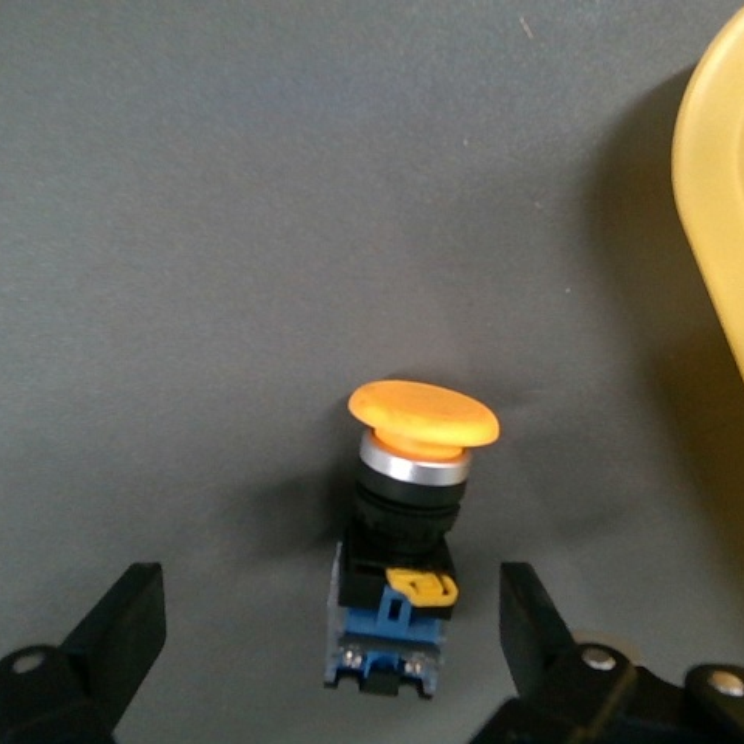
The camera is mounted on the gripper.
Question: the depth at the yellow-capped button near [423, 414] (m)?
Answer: 0.149 m

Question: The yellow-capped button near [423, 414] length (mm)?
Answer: 39 mm

